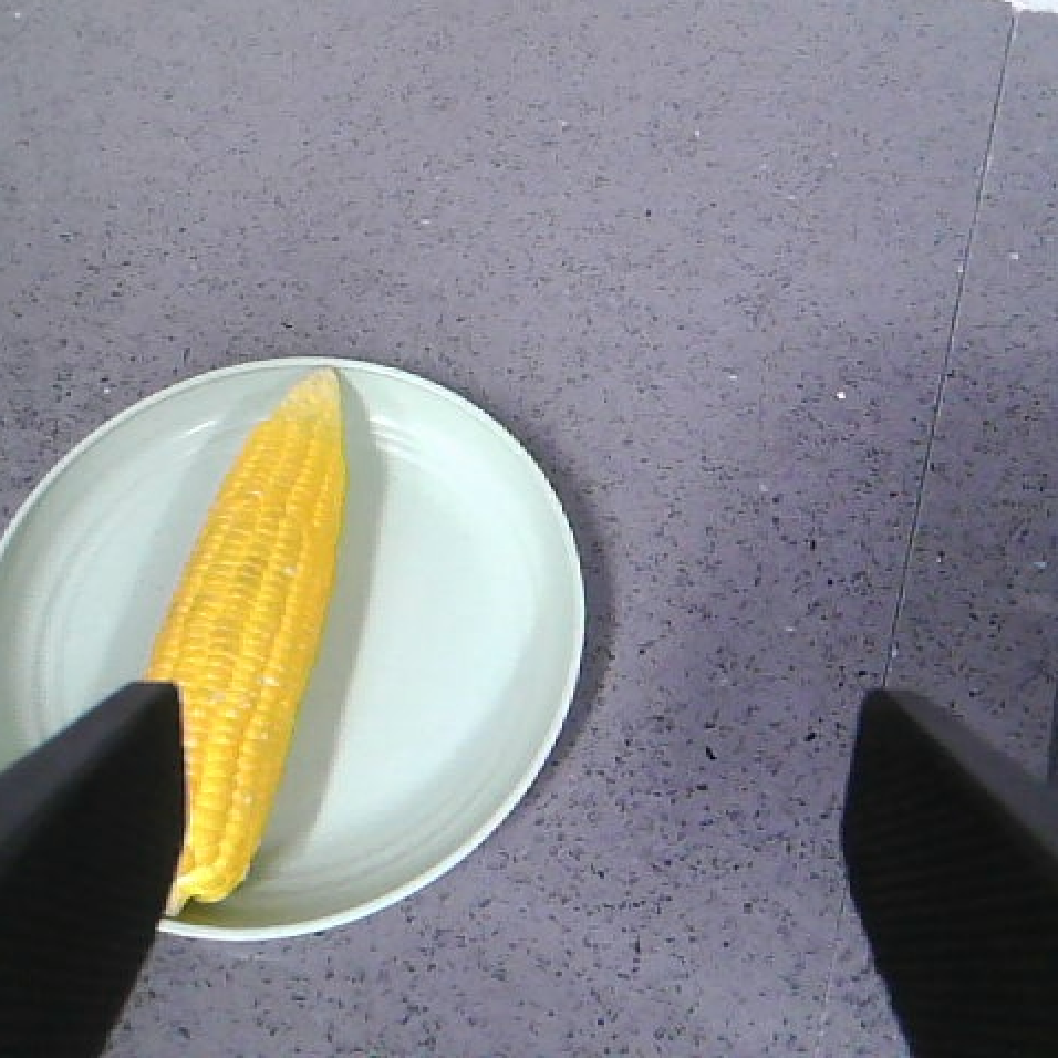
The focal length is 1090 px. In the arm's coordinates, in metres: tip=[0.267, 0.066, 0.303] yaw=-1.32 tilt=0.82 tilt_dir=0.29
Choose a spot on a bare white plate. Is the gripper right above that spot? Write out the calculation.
Bare white plate: pixel (441, 691)
Where the gripper would land: (545, 924)
Offset right in the image ~ -0.034 m
Offset up in the image ~ 0.071 m
Image right, in the arm's axes = (cos(yaw), sin(yaw)) = (cos(-1.32), sin(-1.32)) = (0.248, -0.969)
Image up, in the arm's axes = (-sin(yaw), cos(yaw)) = (0.969, 0.248)
Move = offset right * image right + offset up * image up = -0.034 * (0.248, -0.969) + 0.071 * (0.969, 0.248) = (0.060, 0.051) m
New position = tip + move = (0.267, 0.066) + (0.060, 0.051) = (0.327, 0.117) m
Distance to move = sqrt(0.060**2 + 0.051**2) = 0.079 m
Lined up (within 0.02 m)? 0.079 >= 0.02, so no
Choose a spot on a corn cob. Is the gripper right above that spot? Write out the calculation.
Corn cob: pixel (240, 638)
Where the gripper would land: (545, 924)
Offset right in the image ~ -0.089 m
Offset up in the image ~ 0.075 m
Image right, in the arm's axes = (cos(yaw), sin(yaw)) = (cos(-1.32), sin(-1.32)) = (0.248, -0.969)
Image up, in the arm's axes = (-sin(yaw), cos(yaw)) = (0.969, 0.248)
Move = offset right * image right + offset up * image up = -0.089 * (0.248, -0.969) + 0.075 * (0.969, 0.248) = (0.051, 0.105) m
New position = tip + move = (0.267, 0.066) + (0.051, 0.105) = (0.318, 0.171) m
Distance to move = sqrt(0.051**2 + 0.105**2) = 0.117 m
Lined up (within 0.02 m)? 0.117 >= 0.02, so no
